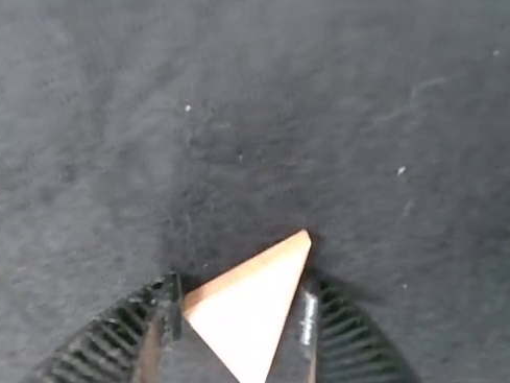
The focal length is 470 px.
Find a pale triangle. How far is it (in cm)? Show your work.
Location: (250, 317)
Edge pixels: (199, 288), (286, 317)
Size in the image = √((286 − 199)² + (317 − 288)²) = 92 px
Actual size ≈ 2.2 cm
Distance = focal length × actual size / size in the image = 470 × 2.2 / 92 = 11.2 cm
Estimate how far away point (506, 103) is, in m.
0.092
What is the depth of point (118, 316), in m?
0.105
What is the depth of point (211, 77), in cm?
9.2
